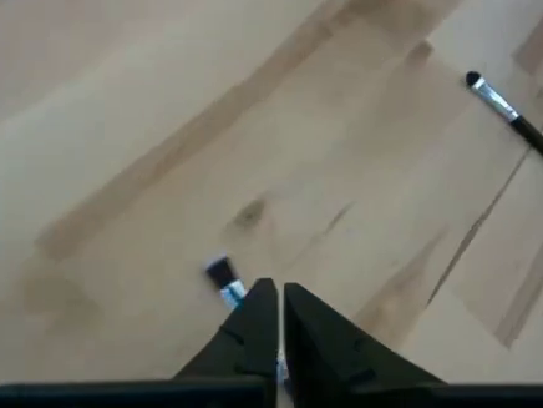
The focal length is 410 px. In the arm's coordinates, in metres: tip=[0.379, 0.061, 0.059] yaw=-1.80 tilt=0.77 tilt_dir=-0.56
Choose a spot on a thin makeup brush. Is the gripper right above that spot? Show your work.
Thin makeup brush: at (223, 281)
Where the gripper would land: (233, 324)
Gap right in the picture ≈ -0.005 m
Gap up in the picture ≈ 0.016 m
Picture right, in the arm's axes = (cos(yaw), sin(yaw)) = (cos(-1.80), sin(-1.80)) = (-0.227, -0.974)
Picture up, in the arm's axes = (-sin(yaw), cos(yaw)) = (0.974, -0.227)
Move = gap right × picture right + gap up × picture up = -0.005 × (-0.227, -0.974) + 0.016 × (0.974, -0.227) = (0.017, 0.001) m
Target = tip + move = (0.379, 0.061) + (0.017, 0.001) = (0.396, 0.062) m
Distance to move = √(0.017² + 0.001²) = 0.017 m
Lined up (within 0.02 m)? 0.017 < 0.02, so yes
